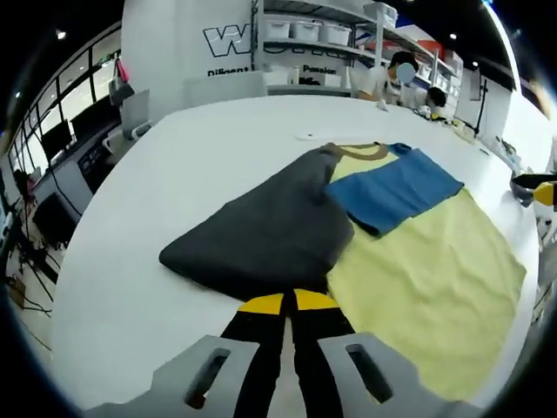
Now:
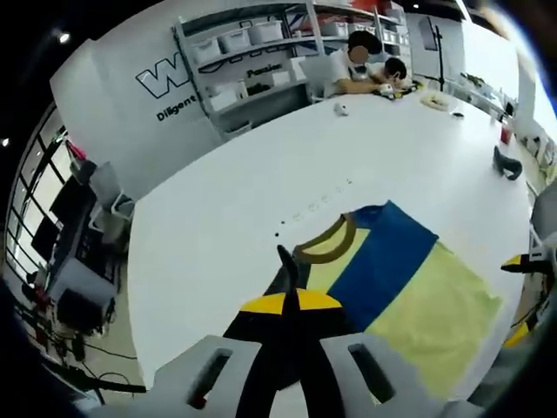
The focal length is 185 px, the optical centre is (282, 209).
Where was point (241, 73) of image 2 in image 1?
[298, 64]
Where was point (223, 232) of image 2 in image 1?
[253, 127]
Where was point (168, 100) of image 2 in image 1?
[223, 62]
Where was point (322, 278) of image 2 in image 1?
[352, 165]
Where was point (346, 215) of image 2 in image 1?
[380, 143]
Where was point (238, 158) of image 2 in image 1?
[282, 102]
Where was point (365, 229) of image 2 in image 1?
[396, 155]
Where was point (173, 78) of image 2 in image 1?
[236, 45]
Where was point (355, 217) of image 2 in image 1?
[388, 146]
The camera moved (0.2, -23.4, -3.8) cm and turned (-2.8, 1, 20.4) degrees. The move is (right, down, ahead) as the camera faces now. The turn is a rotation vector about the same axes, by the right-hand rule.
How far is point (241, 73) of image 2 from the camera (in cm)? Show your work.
Same point in image 1: (298, 64)
Lens distortion: too large to triangulate
Estimated depth: about 194.2 cm
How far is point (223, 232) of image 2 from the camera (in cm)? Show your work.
Same point in image 1: (253, 127)
Lens distortion: too large to triangulate
Estimated depth: about 43.6 cm
